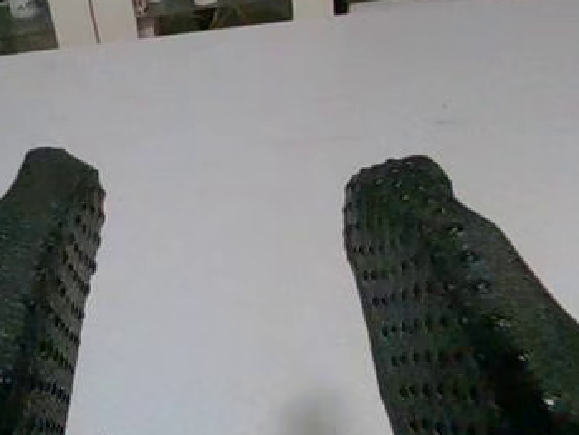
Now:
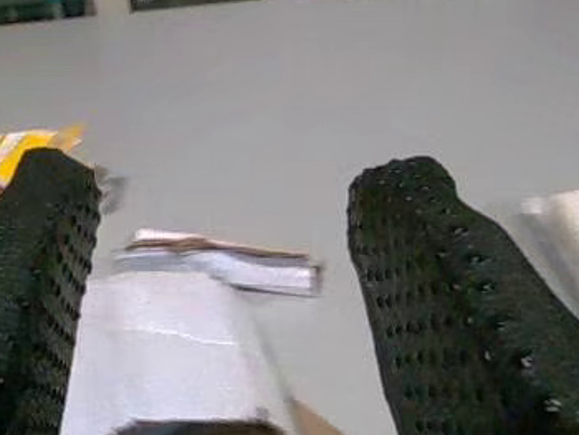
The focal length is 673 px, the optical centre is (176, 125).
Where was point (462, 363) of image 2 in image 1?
on the gripper
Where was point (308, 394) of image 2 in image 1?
out of view
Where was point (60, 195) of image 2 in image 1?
on the gripper
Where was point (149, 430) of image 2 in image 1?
out of view
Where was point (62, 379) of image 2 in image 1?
on the gripper
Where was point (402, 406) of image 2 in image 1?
on the gripper
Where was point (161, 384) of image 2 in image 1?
out of view
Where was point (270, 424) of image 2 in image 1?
out of view
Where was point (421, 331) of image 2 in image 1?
on the gripper
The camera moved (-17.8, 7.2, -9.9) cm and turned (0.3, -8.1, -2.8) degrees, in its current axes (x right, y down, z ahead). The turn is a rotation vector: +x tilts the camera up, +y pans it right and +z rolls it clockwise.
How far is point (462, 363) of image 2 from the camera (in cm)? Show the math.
Same point in image 1: it moves with the camera, so can't triangulate
Estimated depth ≈ 6.9 cm
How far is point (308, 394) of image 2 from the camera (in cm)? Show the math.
Same point in image 1: out of view, so can't triangulate
Estimated depth ≈ 26.0 cm
